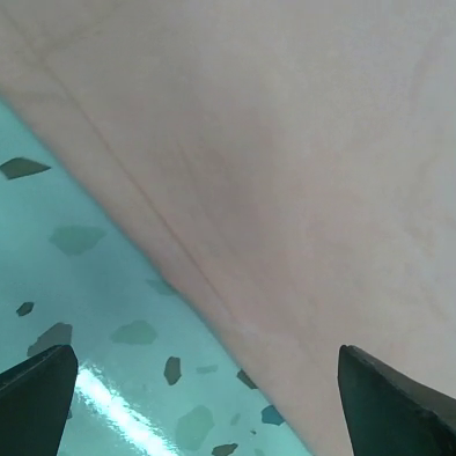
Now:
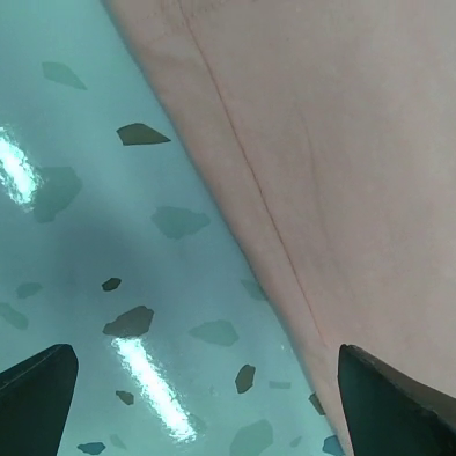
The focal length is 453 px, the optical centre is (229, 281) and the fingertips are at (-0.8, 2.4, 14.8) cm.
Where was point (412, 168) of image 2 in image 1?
[276, 150]
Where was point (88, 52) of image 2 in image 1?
out of view
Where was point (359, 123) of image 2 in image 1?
[219, 120]
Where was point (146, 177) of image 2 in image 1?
[36, 204]
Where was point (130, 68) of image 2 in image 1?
out of view
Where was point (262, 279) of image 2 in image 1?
[165, 275]
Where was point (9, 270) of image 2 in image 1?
out of view
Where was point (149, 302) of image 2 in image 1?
[66, 318]
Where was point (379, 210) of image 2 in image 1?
[256, 192]
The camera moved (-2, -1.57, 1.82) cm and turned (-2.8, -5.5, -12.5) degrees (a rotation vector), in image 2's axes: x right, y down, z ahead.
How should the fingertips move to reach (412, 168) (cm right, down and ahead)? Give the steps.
In image 1: (276, 150)
Lens distortion: small
Without the rotation = (276, 150) rotated by (2.8, 5.5, 12.5) degrees = (352, 142)
Shift in x = 352 - 412 = -60 px
Pixels from centre = 352 - 229 = 123 px
Depth = (focal length × move right - pixels from centre × move ahead) / shift = (453 × (-2) - 123 × 1.82) / (-60) = (-906 - 223.86) / (-60) = -1129.86 / (-60) = 18.8 cm
Right of the camera = (x - centre x) × depth / focal length = (412 - 229) × 18.8 / 453 = 7.6 cm
Down from the camera = (y - centre y) × depth / focal length = (168 - 281) × 18.8 / 453 = -4.7 cm
Offset = (right, down, depth) - fingertips = (7.6, -4.7, 18.8) - (-0.8, 2.4, 14.8) = (8.4, -7.1, 4.0) cm
Between the fingers? no
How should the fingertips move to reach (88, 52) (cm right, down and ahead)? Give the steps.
In image 1: out of view, so can't triangulate
Estimated depth ≈ 15.2 cm
Right of the camera = (x - centre x) × depth / focal length = (88 - 229) × 15.2 / 453 = -4.7 cm
Down from the camera = (y - centre y) × depth / focal length = (52 - 281) × 15.2 / 453 = -7.7 cm
Offset = (right, down, depth) - fingertips = (-4.7, -7.7, 15.2) - (-0.8, 2.4, 14.8) = (-3.9, -10.1, 0.4) cm
Between the fingers? no
